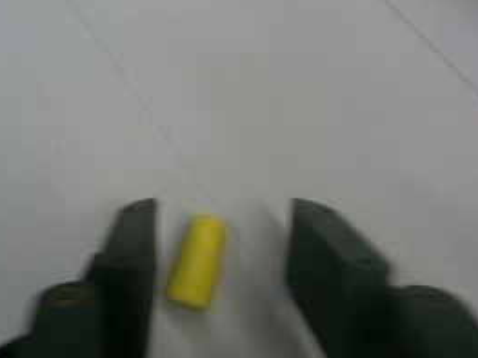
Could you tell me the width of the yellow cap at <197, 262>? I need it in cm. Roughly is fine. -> I'd put it at 1 centimetre.
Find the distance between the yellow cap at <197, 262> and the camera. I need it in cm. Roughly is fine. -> Its depth is about 10 centimetres.
